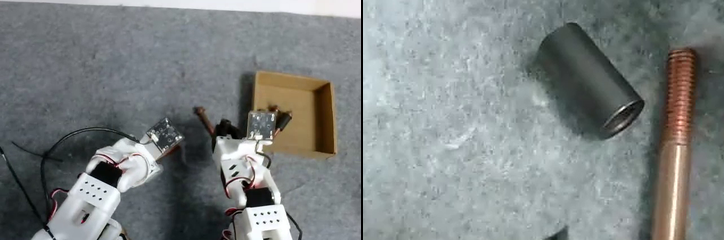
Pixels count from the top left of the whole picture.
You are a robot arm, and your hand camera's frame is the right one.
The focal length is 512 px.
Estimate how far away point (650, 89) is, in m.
0.159
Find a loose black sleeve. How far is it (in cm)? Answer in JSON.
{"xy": [592, 96], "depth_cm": 15.1}
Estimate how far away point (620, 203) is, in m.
0.159
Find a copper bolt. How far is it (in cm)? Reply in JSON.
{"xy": [672, 176], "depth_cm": 14.8}
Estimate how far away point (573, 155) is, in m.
0.164
